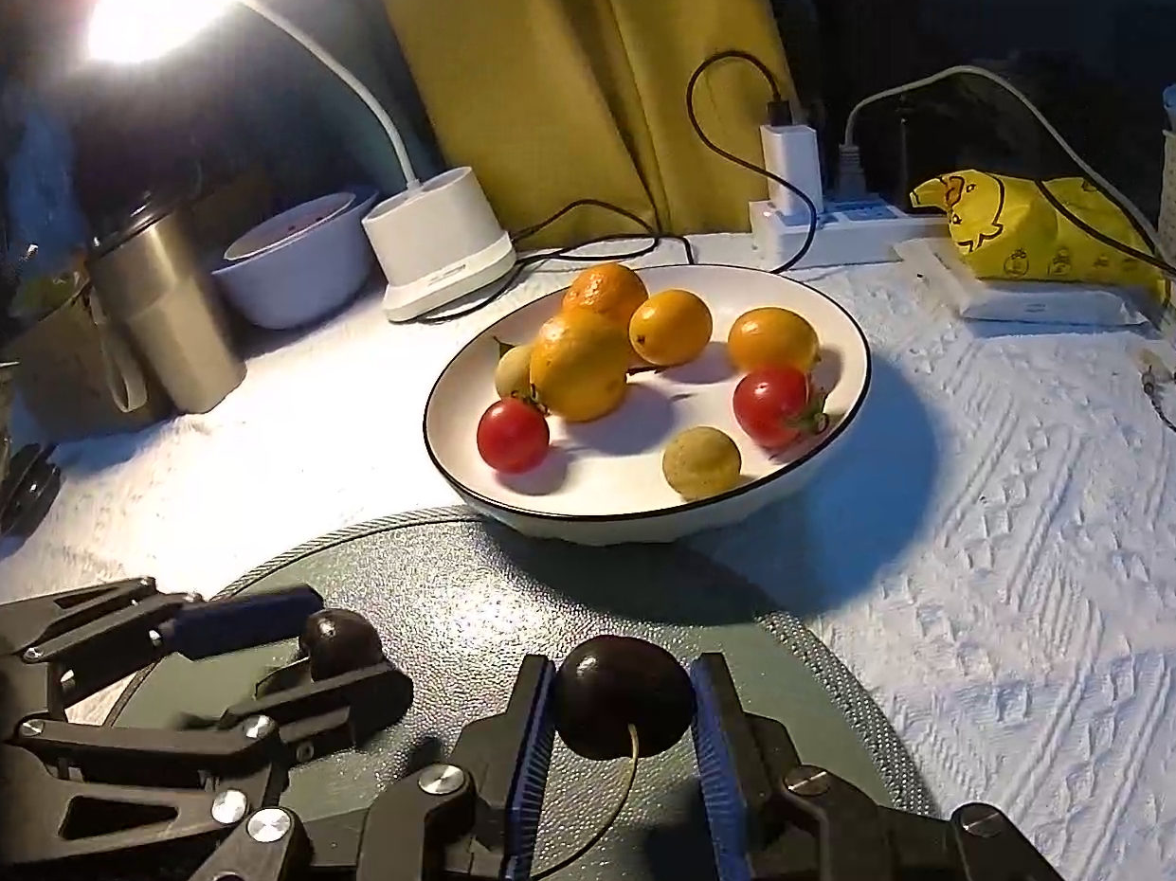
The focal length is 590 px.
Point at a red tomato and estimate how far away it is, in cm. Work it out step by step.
Position in the image: (511, 429)
Edges: (513, 398), (513, 473)
Size in pixels = 473 − 398 = 75 px
Physical size ≈ 2.8 cm
Distance from the camera = focal length × physical size ÷ size in pixels = 590 × 2.8 ÷ 75 = 22.0 cm
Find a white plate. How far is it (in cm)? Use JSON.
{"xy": [600, 485], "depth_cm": 21.0}
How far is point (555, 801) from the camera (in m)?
0.136
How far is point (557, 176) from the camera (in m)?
0.377
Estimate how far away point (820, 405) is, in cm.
18.9
